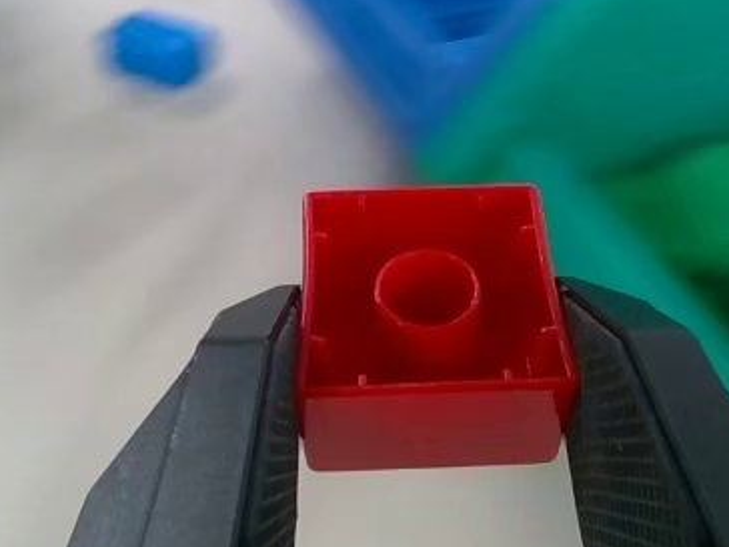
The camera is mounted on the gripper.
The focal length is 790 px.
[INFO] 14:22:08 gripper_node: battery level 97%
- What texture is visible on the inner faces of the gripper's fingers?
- A ridged, grid-like texture
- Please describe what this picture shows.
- A close-up view shows dark gripper fingers holding a hollow red block above a pale surface, with blurred blue and green objects in the background.
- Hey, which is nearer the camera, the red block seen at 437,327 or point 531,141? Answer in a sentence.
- The red block seen at 437,327 is closer.
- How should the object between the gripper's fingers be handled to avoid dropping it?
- Keep a firm, even grip on opposite sides
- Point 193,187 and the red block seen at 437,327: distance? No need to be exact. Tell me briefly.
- roughly 185 millimeters
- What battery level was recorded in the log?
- 97%
